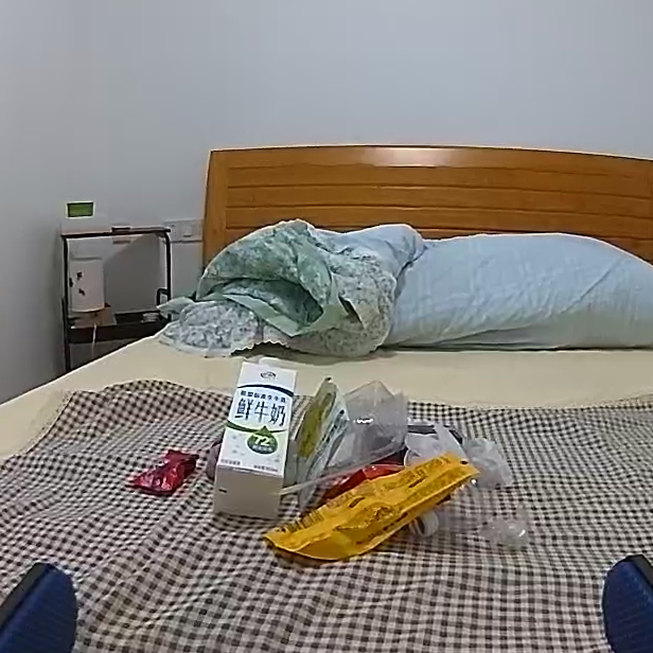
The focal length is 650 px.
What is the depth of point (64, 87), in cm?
214.5
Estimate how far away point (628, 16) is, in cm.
205.6
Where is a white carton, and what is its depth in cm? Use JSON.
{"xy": [260, 416], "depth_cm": 72.7}
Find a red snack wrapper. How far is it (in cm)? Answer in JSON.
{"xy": [165, 478], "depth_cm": 77.4}
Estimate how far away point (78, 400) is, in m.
0.994
